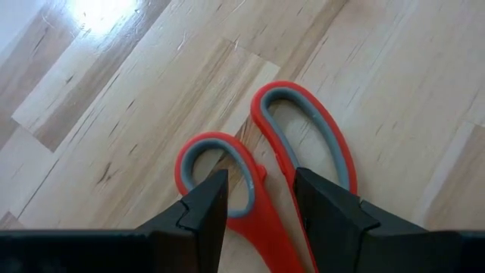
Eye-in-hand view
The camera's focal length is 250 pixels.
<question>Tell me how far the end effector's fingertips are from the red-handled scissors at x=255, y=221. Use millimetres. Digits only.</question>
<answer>23</answer>
